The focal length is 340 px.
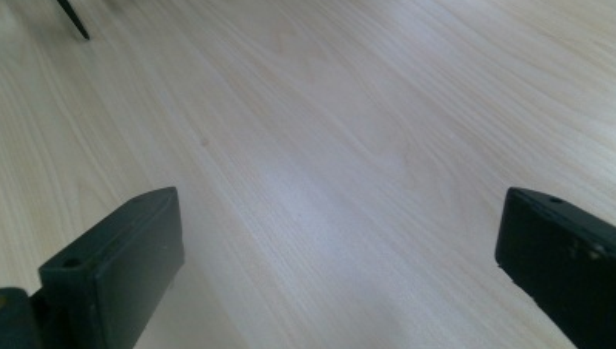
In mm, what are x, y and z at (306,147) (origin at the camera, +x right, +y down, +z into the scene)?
(-1, -17, 218)

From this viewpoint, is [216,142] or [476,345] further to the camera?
[216,142]

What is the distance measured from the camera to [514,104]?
0.737 ft

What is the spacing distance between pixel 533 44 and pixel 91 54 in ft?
1.13

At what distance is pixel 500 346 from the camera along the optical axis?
15.9 cm

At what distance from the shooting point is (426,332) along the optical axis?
164 millimetres

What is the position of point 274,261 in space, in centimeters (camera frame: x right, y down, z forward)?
(-1.9, 4.8, 18.4)

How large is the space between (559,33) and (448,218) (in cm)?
18.4

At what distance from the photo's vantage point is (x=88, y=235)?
0.228 ft

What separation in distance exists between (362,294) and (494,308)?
66 mm

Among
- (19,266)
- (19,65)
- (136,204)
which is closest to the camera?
(136,204)

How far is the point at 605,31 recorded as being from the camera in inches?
9.88

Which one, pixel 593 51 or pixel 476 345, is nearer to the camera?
pixel 476 345

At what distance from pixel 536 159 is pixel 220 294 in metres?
0.20

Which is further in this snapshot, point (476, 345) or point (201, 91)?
point (201, 91)

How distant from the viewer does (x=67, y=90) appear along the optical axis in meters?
0.25

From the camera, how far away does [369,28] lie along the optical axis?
0.27m

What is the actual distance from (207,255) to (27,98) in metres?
0.20

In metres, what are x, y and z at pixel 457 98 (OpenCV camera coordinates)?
(0.103, -0.052, 0.230)

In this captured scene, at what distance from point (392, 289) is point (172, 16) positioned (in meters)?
0.28

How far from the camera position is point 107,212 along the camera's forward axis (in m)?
0.20

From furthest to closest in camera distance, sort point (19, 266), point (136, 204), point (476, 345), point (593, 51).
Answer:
1. point (593, 51)
2. point (19, 266)
3. point (476, 345)
4. point (136, 204)

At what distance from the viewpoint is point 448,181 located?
20.1 centimetres
